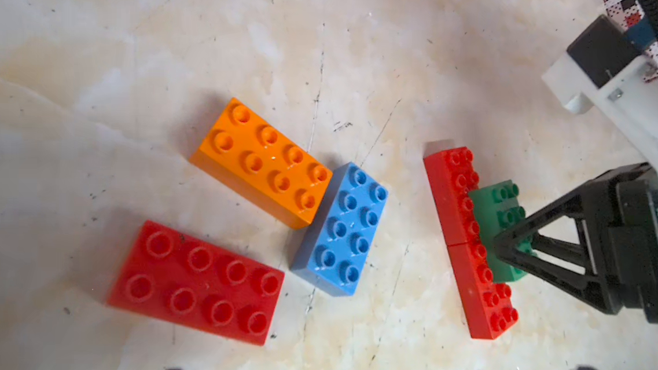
**Question:** If both were identical tools, which would look larger to this wrist camera, the red lego brick at (x=187, y=283) or the green brick at (x=499, y=211)? Return JSON.
**Answer:** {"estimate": "the red lego brick"}

**Question:** Hauling the red lego brick at (x=187, y=283) over to the green brick at (x=499, y=211), which side of the red lego brick at (x=187, y=283) is the trailing side, right or left? Return JSON.
**Answer:** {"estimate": "left"}

**Question:** Pulled directly away from the camera, would the red lego brick at (x=187, y=283) lead the way ahead of the green brick at (x=499, y=211)? Return JSON.
**Answer:** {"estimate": "no"}

